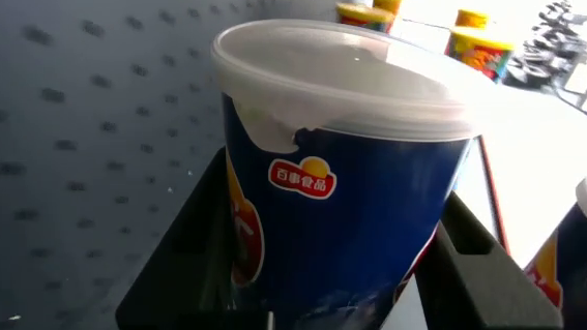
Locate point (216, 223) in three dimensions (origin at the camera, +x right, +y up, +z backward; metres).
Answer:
(-0.016, -0.012, -0.072)

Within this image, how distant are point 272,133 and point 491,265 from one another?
4.9cm

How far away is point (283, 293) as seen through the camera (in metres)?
0.070

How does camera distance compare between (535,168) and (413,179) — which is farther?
(535,168)

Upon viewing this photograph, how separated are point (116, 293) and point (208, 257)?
0.218 metres

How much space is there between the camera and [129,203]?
225 millimetres

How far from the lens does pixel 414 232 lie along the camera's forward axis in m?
0.065

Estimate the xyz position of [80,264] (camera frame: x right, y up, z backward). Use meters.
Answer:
(-0.129, -0.060, -0.204)

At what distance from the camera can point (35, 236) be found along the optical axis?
17.1 cm

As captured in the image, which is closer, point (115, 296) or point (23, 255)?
point (23, 255)

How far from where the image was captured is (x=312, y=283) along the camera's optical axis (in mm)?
67

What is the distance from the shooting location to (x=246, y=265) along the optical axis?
0.072 m

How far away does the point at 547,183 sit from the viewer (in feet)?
1.776

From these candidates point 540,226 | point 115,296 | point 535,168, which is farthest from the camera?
point 535,168

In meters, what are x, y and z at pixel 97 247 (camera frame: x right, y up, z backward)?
(-0.122, -0.052, -0.212)

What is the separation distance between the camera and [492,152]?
0.591 m

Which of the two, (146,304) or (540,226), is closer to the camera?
(146,304)

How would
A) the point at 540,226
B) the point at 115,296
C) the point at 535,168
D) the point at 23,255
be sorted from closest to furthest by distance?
the point at 23,255
the point at 115,296
the point at 540,226
the point at 535,168

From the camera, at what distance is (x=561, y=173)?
0.592m

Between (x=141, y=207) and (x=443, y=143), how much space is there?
22.5 cm

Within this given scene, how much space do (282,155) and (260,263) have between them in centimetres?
2.6
